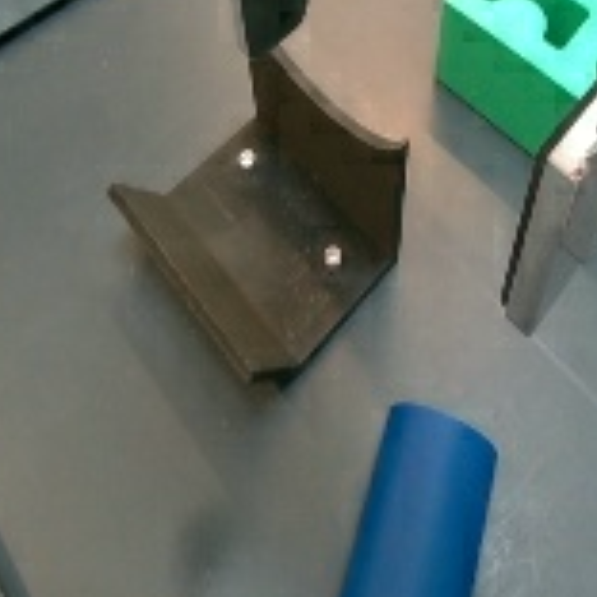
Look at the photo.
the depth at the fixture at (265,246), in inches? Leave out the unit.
13.5
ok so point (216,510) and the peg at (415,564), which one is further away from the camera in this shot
point (216,510)
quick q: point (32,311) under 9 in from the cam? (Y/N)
N
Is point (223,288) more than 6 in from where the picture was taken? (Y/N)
Y
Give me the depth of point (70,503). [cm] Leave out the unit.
30.0
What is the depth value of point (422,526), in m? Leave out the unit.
0.246
